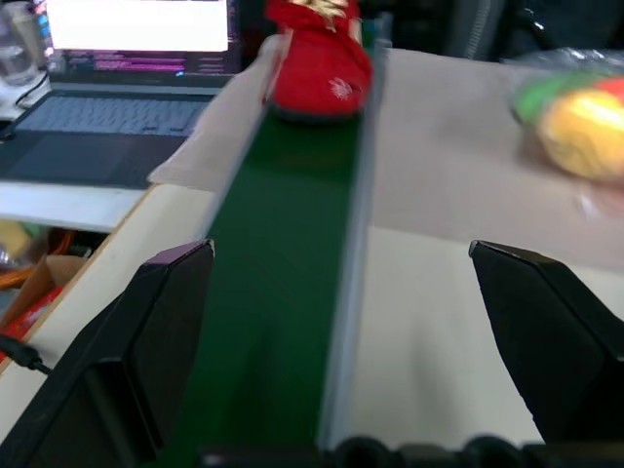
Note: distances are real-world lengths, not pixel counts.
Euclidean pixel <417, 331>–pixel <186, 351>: 0.157m.
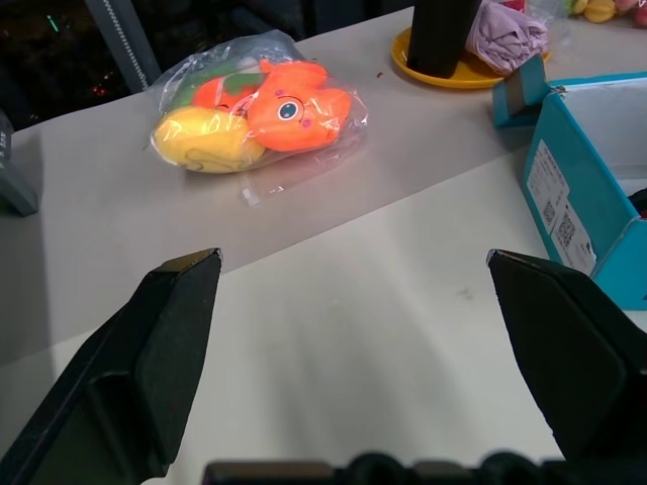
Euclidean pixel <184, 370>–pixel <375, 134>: 0.334m.
